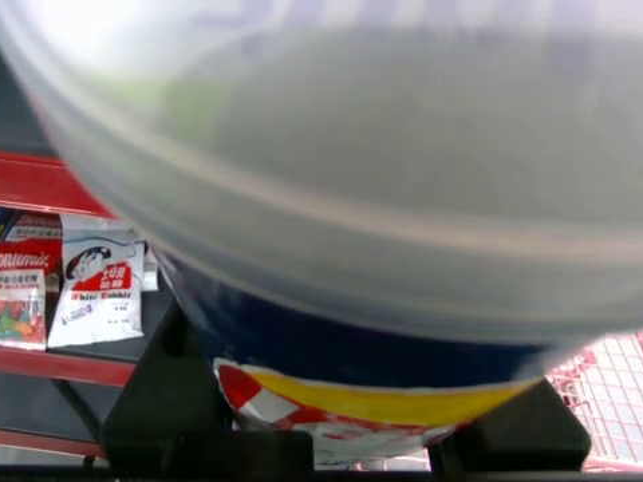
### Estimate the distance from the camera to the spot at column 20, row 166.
28.0 cm.

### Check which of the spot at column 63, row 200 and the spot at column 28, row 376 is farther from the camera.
The spot at column 28, row 376.

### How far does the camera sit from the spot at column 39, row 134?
28.7 cm.

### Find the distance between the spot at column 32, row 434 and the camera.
88.3 cm.

